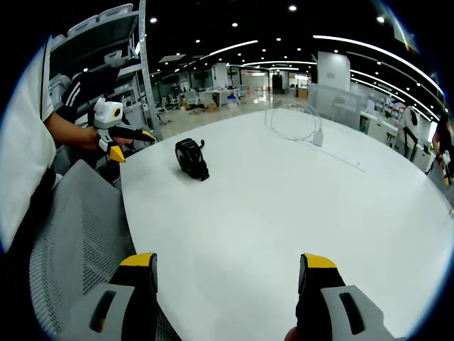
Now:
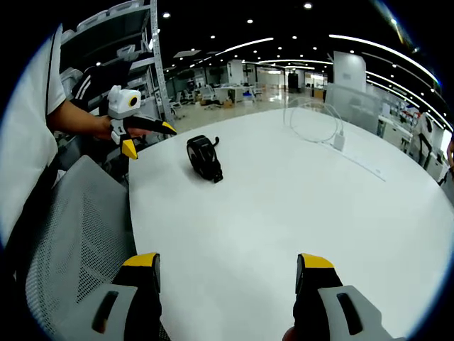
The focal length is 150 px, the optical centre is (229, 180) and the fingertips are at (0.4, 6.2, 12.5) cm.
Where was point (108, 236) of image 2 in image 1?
[108, 235]
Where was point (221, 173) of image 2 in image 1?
[207, 172]
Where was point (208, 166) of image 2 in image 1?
[195, 166]
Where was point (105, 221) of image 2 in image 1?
[103, 221]
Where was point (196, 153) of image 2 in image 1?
[184, 155]
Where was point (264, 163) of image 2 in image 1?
[247, 162]
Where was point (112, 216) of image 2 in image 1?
[109, 216]
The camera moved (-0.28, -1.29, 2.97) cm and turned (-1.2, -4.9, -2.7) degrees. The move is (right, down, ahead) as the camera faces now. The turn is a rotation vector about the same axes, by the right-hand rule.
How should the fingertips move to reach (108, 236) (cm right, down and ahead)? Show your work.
In image 1: (108, 235)
Lens distortion: too large to triangulate
Depth by eye ~ 19.1 cm
Right of the camera ~ -21.7 cm
Down from the camera ~ 10.1 cm
From the fingertips = (right, down, depth) - fingertips = (-21.7, 10.1, 19.1) - (0.4, 6.2, 12.5) = (-22.1, 3.9, 6.6) cm
Between the fingers? no
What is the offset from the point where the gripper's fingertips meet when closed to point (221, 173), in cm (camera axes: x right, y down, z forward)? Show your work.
In image 1: (207, 172)
Lens distortion: small
Corrected for the turn = (207, 172) rotated by (1.2, 4.9, 2.7) degrees = (220, 168)
Disparity in y = 168 - 173 = -5 px, too small to triangulate
Depth by eye ~ 32.4 cm
Right of the camera = (x - centre x) * depth / focal length = (221 - 229) * 32.4 / 150 = -1.7 cm
Down from the camera = (y - centre y) * depth / focal length = (173 - 180) * 32.4 / 150 = -1.5 cm
From the fingertips = (right, down, depth) - fingertips = (-1.7, -1.5, 32.4) - (0.4, 6.2, 12.5) = (-2.1, -7.7, 19.9) cm
Between the fingers? no
